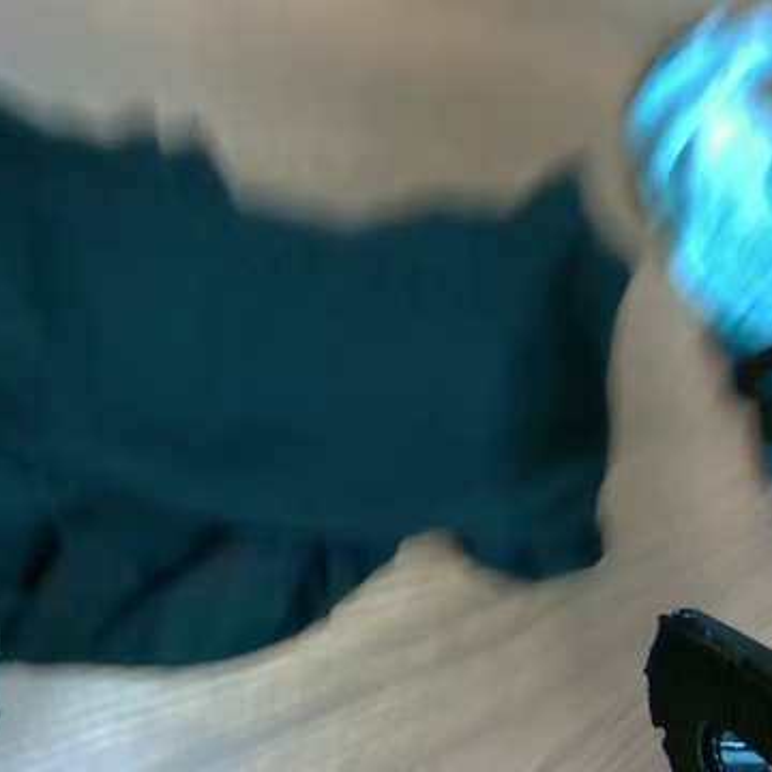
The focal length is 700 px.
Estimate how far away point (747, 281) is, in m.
0.646
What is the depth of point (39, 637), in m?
0.277
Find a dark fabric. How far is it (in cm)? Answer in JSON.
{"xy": [142, 395], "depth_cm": 30.7}
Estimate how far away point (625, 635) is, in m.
0.493
